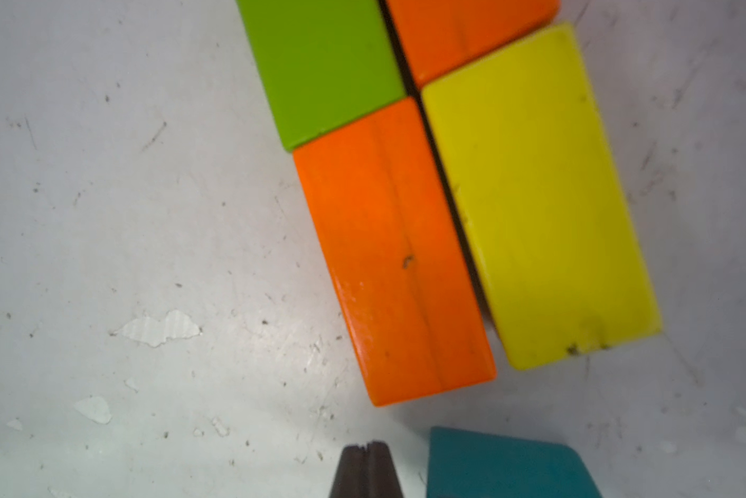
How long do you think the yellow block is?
It's 5.9 centimeters long.
